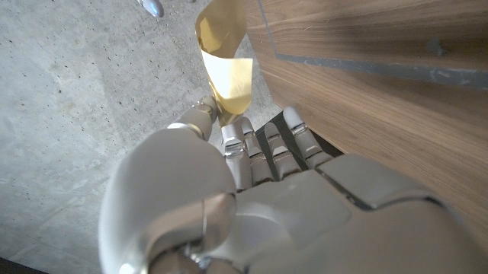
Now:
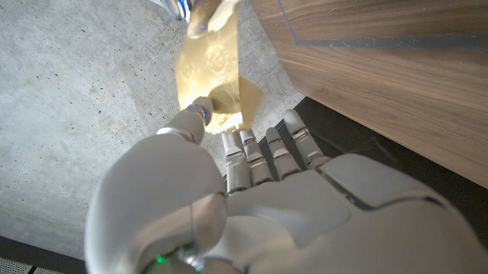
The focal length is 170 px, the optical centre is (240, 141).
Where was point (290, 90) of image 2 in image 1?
[269, 102]
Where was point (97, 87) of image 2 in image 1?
[61, 64]
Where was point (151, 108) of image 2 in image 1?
[122, 97]
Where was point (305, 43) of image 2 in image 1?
[283, 58]
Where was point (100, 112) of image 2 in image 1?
[60, 92]
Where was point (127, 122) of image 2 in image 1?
[92, 107]
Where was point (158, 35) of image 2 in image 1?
[139, 22]
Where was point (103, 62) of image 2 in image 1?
[71, 38]
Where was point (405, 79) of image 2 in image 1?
[363, 101]
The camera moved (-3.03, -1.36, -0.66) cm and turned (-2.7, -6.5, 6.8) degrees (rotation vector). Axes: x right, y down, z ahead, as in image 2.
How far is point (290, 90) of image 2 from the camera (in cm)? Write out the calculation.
Same point in image 1: (269, 102)
Lens distortion: small
Corrected for the turn = (269, 102) rotated by (2.7, 6.5, -6.8) degrees = (284, 88)
Disparity in x = 284 - 290 = -6 px, too small to triangulate
Depth by eye ≈ 85.4 cm
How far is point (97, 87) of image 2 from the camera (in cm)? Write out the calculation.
Same point in image 1: (61, 64)
Lens distortion: small, but non-square pixels can throw off triangulation
Depth by eye ≈ 67.3 cm
